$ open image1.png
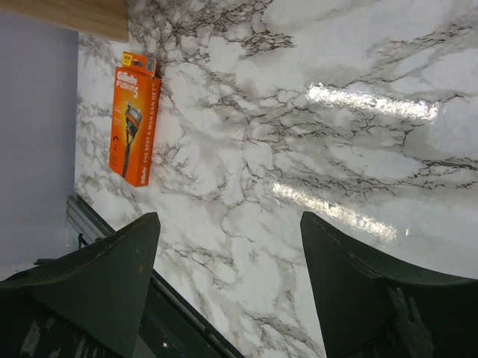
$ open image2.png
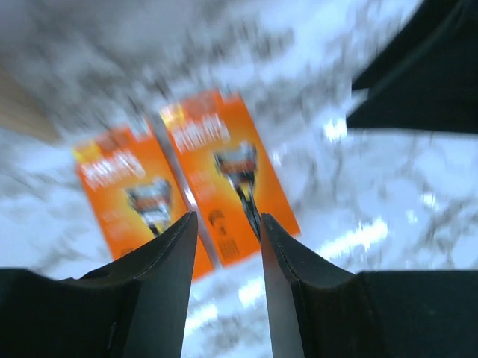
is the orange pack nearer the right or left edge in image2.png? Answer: Left.
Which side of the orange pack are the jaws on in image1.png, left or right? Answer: Right.
